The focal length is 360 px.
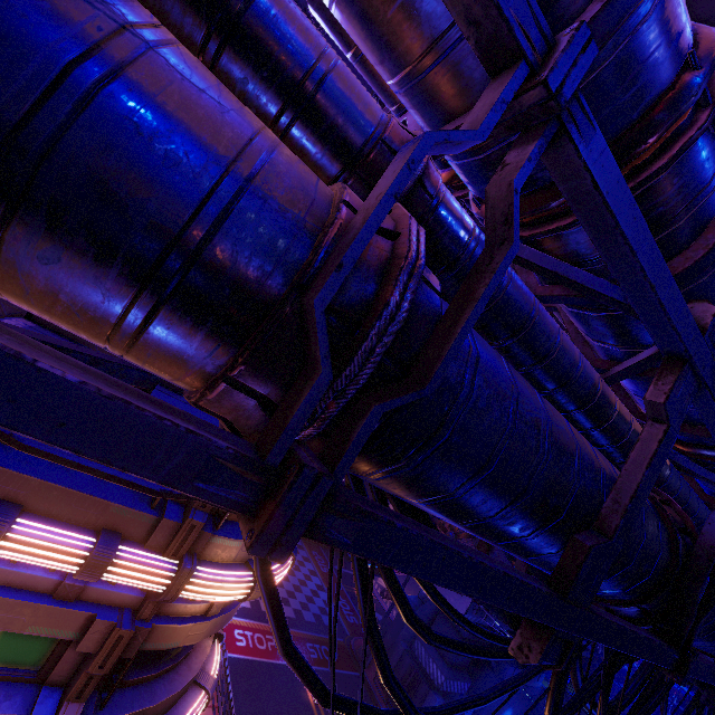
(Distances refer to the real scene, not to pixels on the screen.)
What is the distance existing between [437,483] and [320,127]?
2.32 metres

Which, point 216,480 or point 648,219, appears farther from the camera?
point 648,219

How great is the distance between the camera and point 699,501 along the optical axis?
5934 millimetres

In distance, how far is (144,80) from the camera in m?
1.22

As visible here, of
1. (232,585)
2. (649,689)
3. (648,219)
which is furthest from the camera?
(232,585)

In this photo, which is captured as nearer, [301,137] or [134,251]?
[134,251]

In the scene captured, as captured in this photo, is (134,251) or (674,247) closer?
(134,251)

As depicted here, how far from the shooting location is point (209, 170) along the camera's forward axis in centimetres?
131

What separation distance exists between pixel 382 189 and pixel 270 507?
49.7 inches

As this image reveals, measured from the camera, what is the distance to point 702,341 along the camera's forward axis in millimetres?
2684

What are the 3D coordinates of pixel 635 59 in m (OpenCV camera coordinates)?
(1.71, -1.84, 2.21)

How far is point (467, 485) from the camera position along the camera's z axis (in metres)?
2.30

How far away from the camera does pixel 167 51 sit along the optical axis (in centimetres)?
133

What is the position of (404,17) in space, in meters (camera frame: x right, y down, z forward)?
(0.29, -2.09, 2.20)

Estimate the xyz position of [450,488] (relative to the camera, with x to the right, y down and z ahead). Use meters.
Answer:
(0.60, 0.84, 2.29)

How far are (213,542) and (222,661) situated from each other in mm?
15110

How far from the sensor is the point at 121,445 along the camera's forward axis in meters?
1.08

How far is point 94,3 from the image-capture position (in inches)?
45.8

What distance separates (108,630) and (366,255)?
10546 mm

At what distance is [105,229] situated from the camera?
1.22 meters

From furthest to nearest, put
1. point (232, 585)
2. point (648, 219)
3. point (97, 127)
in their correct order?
1. point (232, 585)
2. point (648, 219)
3. point (97, 127)

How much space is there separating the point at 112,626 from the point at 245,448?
995 cm

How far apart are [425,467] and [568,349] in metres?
2.39
